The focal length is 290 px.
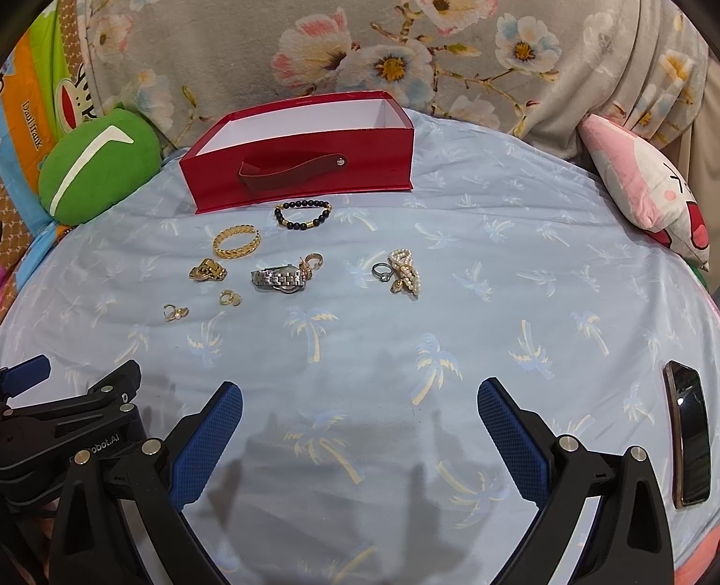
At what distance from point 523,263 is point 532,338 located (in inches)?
4.15

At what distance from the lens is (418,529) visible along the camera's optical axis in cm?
12.0

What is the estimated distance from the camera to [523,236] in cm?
31.8

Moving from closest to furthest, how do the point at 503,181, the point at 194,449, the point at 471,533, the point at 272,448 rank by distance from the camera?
the point at 194,449 < the point at 471,533 < the point at 272,448 < the point at 503,181

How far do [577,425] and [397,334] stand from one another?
162 millimetres

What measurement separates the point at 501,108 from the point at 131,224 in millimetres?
808

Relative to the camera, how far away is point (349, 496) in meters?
0.14

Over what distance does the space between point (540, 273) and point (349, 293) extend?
207 millimetres

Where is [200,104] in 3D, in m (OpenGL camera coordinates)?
(-0.383, 0.457, -0.514)

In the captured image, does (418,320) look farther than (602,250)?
No

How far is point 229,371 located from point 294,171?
24.8 centimetres

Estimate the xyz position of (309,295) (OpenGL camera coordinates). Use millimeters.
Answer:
(-44, -3, -251)

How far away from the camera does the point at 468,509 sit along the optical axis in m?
0.13

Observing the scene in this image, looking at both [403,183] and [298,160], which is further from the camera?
[403,183]

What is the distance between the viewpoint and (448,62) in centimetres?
46.5

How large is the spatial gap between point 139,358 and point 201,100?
2.066 ft

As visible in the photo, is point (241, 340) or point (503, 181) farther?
point (503, 181)

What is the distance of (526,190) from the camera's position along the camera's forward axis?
0.43 meters

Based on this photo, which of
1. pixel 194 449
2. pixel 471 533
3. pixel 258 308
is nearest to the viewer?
pixel 194 449

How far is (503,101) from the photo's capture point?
1.680ft

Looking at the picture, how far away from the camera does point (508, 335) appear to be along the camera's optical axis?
0.709 feet

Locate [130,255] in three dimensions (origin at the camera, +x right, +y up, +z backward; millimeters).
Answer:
(-320, 55, -311)

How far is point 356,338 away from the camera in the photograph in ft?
0.71
